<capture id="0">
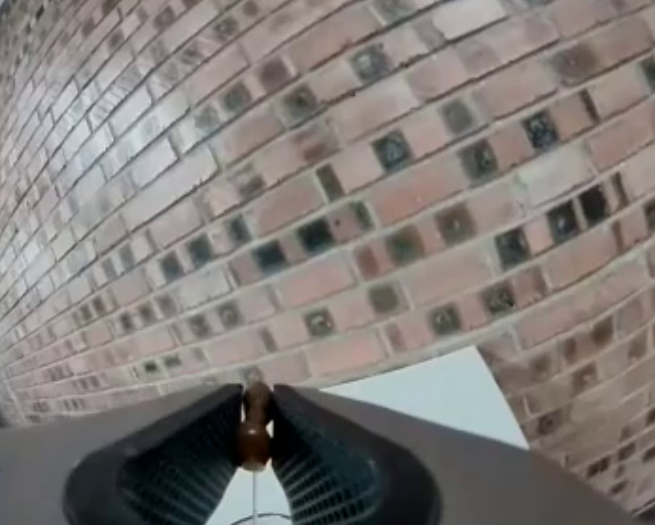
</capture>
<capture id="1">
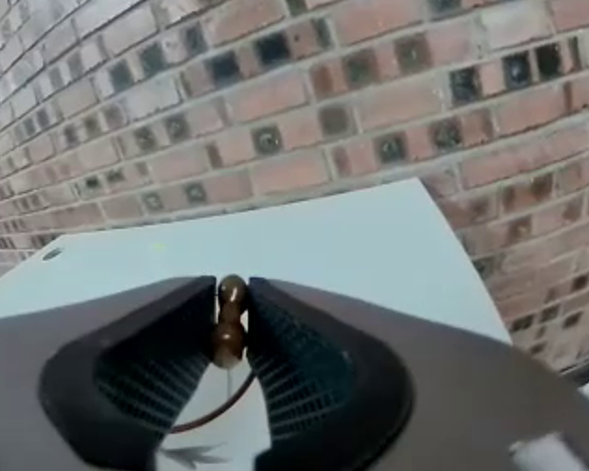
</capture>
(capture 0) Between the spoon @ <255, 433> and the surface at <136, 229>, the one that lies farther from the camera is the surface at <136, 229>.
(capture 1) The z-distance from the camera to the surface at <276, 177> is 43 cm.
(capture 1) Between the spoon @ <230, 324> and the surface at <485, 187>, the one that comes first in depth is the spoon @ <230, 324>.
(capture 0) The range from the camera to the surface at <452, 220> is 37 cm.
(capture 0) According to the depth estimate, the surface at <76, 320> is 54 cm from the camera.
